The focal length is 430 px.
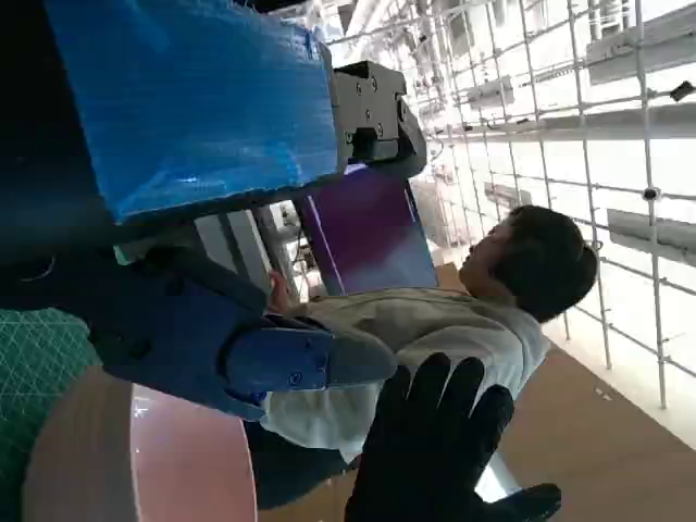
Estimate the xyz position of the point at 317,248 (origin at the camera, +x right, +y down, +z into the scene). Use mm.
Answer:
(-89, -46, 1288)

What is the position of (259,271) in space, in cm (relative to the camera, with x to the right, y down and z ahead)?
(-23.2, 2.0, 113.7)

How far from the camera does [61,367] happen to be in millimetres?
307

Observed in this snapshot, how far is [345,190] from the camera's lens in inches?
49.43

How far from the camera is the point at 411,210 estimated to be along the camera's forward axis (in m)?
1.29

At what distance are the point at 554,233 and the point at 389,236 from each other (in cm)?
55.4

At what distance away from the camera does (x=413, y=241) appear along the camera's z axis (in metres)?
1.31

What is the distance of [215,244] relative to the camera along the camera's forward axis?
1.08 meters

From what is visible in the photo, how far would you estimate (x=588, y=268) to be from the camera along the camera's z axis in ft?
2.69

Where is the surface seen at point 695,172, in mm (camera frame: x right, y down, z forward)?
(1932, -507, 2338)

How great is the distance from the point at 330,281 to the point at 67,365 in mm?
1014

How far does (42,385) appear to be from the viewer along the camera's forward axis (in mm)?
283

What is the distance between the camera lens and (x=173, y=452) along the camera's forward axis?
31.6cm

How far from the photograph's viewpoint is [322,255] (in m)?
1.29
